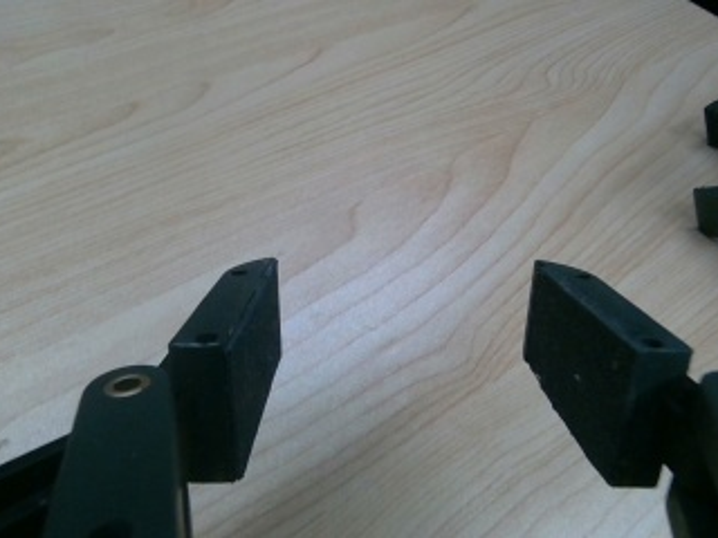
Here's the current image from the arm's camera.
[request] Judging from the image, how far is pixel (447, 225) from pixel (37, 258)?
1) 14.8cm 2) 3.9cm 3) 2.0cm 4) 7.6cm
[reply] 1
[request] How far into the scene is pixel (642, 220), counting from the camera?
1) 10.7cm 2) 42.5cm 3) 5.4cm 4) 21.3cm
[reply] 4
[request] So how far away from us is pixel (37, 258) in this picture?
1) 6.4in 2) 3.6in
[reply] 1
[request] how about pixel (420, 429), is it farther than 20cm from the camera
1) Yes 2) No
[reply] 2
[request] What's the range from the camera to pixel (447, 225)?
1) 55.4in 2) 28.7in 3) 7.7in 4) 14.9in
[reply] 3
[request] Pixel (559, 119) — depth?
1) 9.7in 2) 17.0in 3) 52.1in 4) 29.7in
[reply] 1
